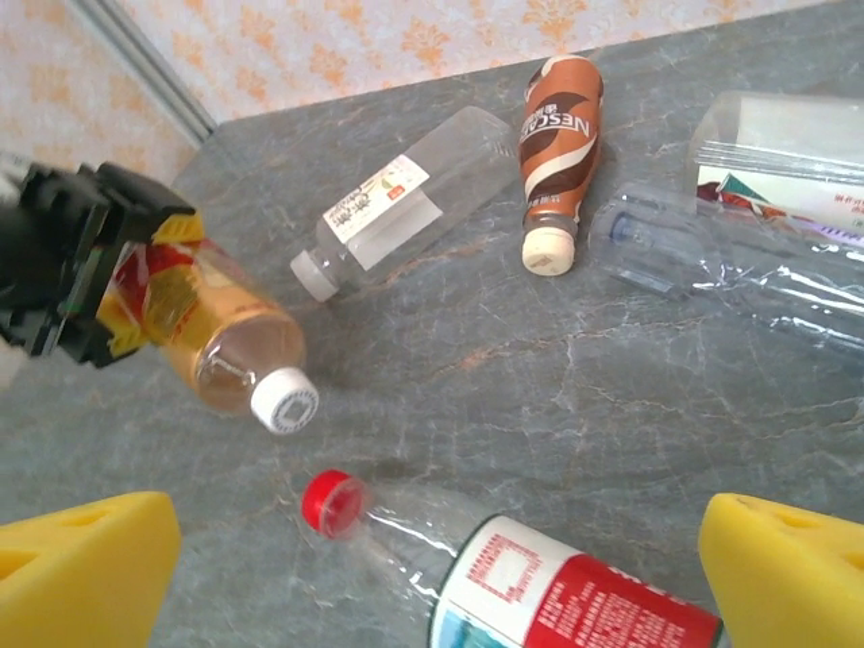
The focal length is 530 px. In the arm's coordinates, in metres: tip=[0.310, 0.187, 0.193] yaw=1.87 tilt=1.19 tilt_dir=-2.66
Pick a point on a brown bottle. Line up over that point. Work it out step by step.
Brown bottle: pixel (559, 141)
Spot straight below the gripper: (585, 630)
Offset right in the picture ≈ 0.033 m (measured in the arm's xy plane; from this camera angle, the point appears left of the landing spot)
Offset up in the picture ≈ 0.279 m
Picture right, in the arm's axes = (cos(yaw), sin(yaw)) = (cos(1.87), sin(1.87)) = (-0.295, 0.956)
Picture up, in the arm's axes = (-sin(yaw), cos(yaw)) = (-0.956, -0.295)
Move = offset right × picture right + offset up × picture up = 0.033 × (-0.295, 0.956) + 0.279 × (-0.956, -0.295) = (-0.276, -0.051) m
Target = tip + move = (0.310, 0.187) + (-0.276, -0.051) = (0.034, 0.136) m
Distance to move = √((-0.276)² + (-0.051)²) = 0.281 m
Lined up before the move (within 0.02 m)? 0.281 ≥ 0.02, so no
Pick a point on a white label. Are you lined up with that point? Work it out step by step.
White label: pixel (367, 203)
Spot straight below the gripper: (585, 630)
Offset right in the picture ≈ -0.111 m
Offset up in the picture ≈ 0.287 m
Picture right, in the arm's axes = (cos(yaw), sin(yaw)) = (cos(1.87), sin(1.87)) = (-0.295, 0.956)
Picture up, in the arm's axes = (-sin(yaw), cos(yaw)) = (-0.956, -0.295)
Move = offset right × picture right + offset up × picture up = -0.111 × (-0.295, 0.956) + 0.287 × (-0.956, -0.295) = (-0.242, -0.191) m
Target = tip + move = (0.310, 0.187) + (-0.242, -0.191) = (0.068, -0.004) m
Distance to move = √((-0.242)² + (-0.191)²) = 0.308 m
Lined up (within 0.02 m)? 0.308 ≥ 0.02, so no
